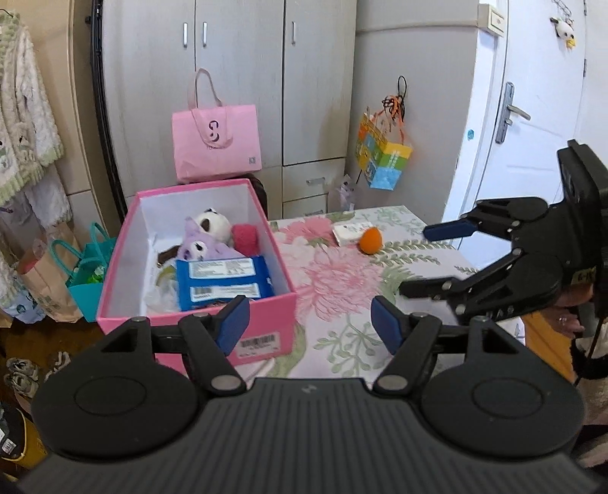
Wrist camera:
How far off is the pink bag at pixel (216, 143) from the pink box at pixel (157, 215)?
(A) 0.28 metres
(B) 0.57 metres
B
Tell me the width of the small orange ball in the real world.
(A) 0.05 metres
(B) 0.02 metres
A
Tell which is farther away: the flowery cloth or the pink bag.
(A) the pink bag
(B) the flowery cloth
A
